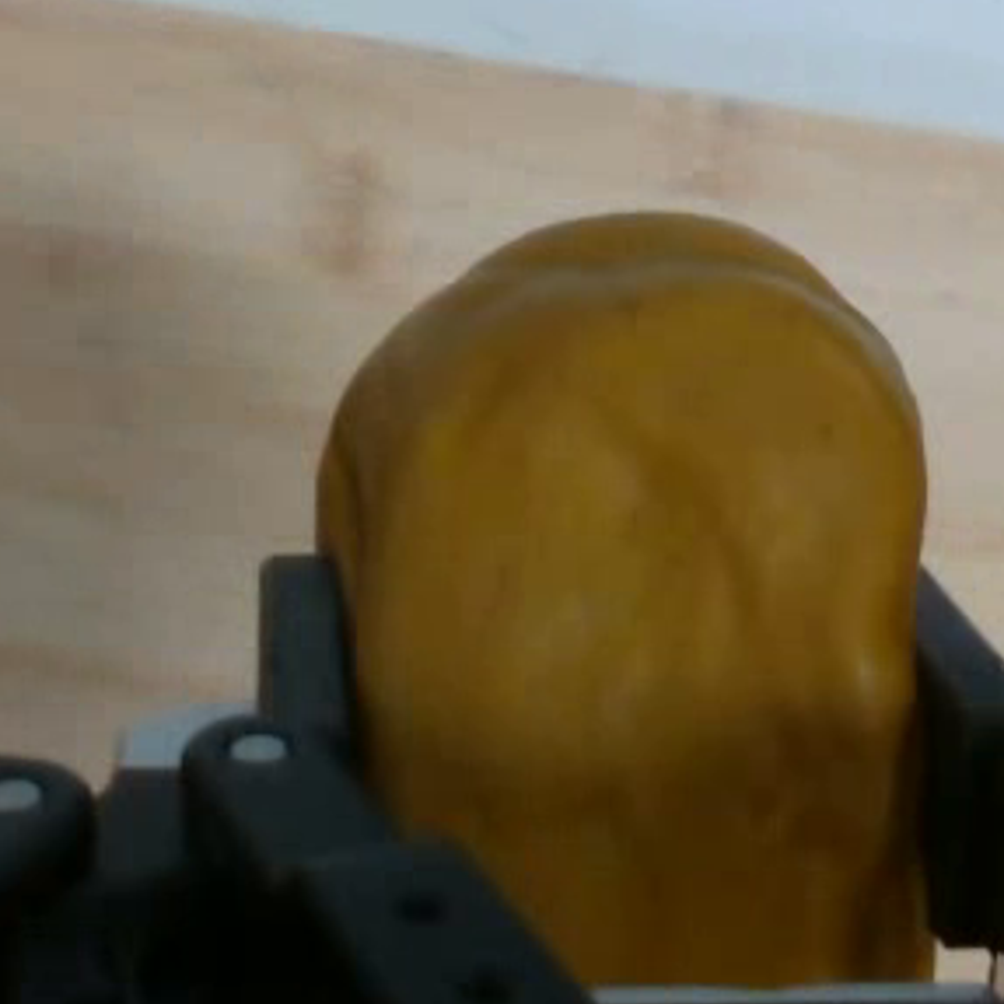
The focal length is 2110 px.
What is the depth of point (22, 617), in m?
0.362
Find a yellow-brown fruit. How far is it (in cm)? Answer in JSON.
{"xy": [620, 491], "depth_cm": 16.3}
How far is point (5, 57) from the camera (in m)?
0.383
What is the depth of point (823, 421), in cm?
16.5
